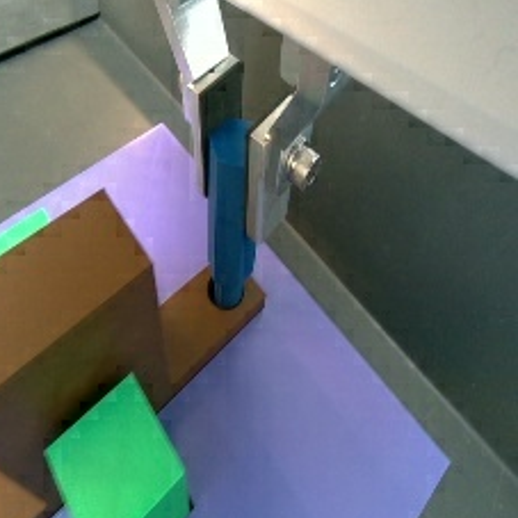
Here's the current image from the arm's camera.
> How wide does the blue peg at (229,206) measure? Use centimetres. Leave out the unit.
1.6
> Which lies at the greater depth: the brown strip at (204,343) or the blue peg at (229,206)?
brown strip
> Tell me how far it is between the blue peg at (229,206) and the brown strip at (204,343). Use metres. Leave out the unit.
0.057
